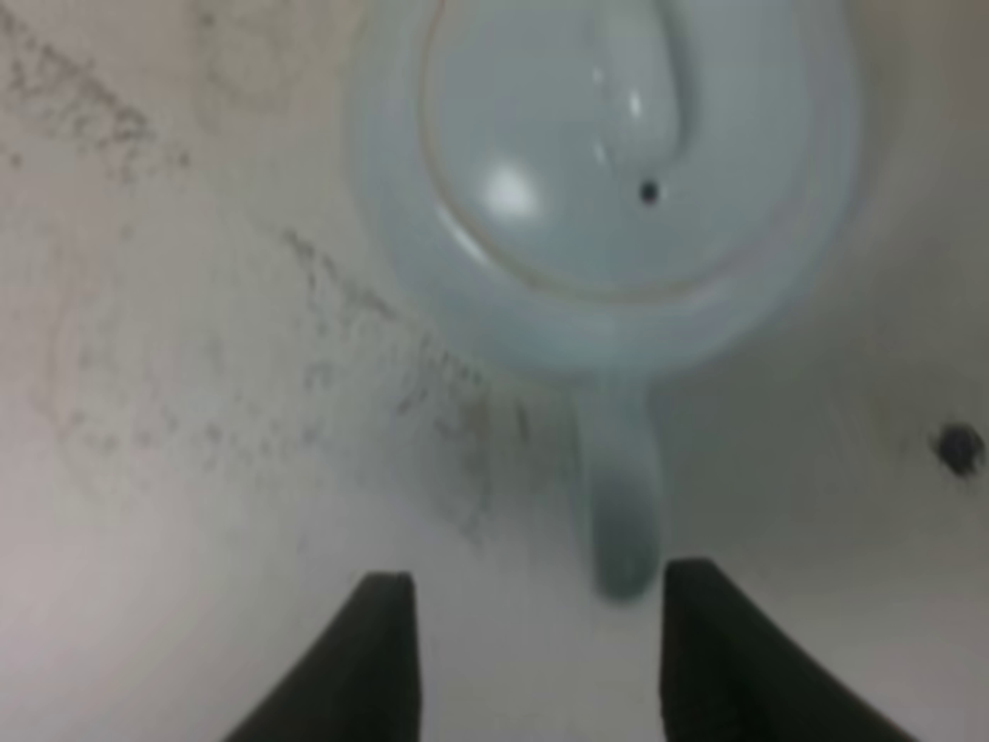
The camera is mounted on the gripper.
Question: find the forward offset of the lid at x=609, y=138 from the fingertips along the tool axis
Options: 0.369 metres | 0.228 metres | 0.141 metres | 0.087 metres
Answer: 0.087 metres

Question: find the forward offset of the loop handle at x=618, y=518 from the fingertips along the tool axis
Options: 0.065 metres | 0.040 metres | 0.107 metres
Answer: 0.065 metres

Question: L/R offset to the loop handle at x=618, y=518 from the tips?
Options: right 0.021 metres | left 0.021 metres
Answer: right 0.021 metres

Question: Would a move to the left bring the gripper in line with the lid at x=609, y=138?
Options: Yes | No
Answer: No

